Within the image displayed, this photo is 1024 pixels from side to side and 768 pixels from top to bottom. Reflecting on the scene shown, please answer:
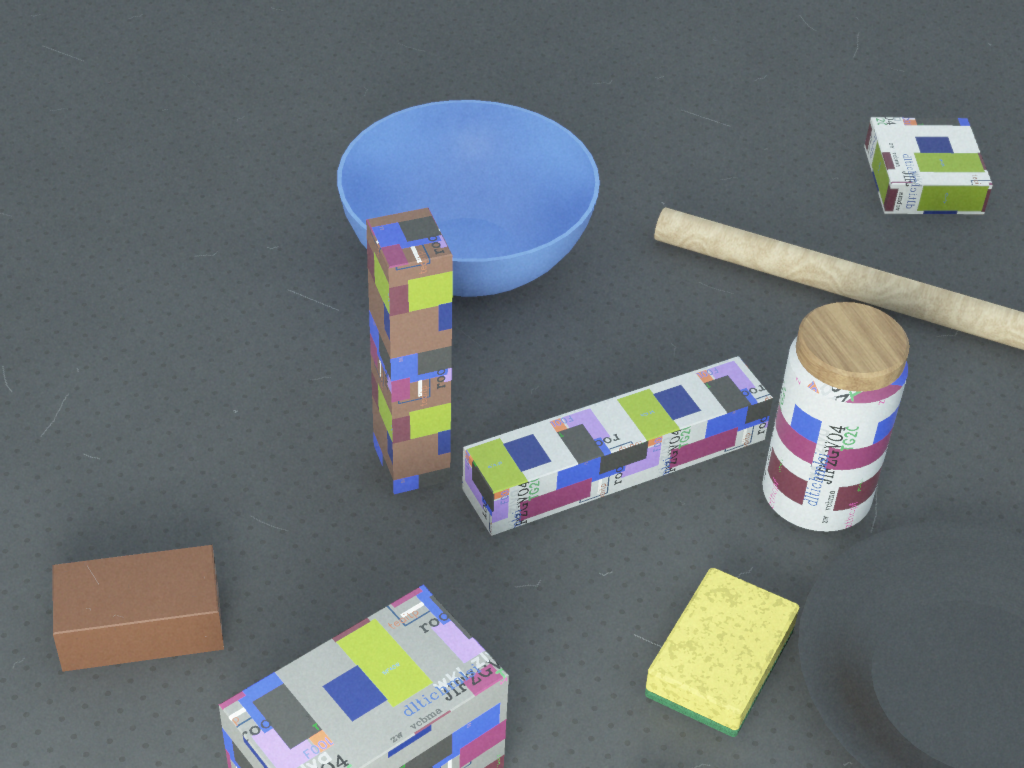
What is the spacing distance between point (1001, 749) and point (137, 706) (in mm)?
485

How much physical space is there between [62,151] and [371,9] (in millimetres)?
312

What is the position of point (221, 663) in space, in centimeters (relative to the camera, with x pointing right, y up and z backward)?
(-16.7, -16.1, -97.0)

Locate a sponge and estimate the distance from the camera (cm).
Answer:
(721, 651), 95.6 cm

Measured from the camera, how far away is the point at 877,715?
0.952m

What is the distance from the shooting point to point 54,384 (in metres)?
1.126

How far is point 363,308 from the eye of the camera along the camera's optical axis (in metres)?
1.190

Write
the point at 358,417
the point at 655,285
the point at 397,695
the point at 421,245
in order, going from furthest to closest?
the point at 655,285
the point at 358,417
the point at 421,245
the point at 397,695

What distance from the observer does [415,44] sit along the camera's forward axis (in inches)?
56.23

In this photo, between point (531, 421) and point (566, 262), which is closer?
point (531, 421)

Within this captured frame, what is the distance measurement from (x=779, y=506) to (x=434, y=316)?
0.255 meters

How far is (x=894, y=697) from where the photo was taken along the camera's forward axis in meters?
0.964

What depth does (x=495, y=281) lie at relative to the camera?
1143mm

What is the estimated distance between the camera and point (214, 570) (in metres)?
0.972

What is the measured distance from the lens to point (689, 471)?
42.87 inches

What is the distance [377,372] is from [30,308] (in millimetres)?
298

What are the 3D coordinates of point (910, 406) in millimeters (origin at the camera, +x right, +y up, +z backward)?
(269, -15, -1138)

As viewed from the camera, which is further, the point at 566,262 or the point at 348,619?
the point at 566,262
